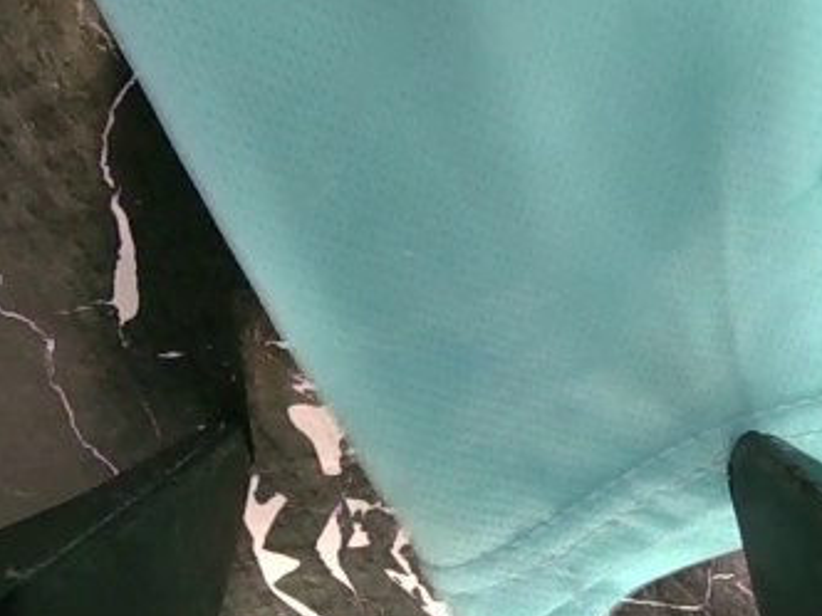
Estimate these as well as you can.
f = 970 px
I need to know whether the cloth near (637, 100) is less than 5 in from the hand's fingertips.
yes

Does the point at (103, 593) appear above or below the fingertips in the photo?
below

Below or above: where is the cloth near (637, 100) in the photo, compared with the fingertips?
above

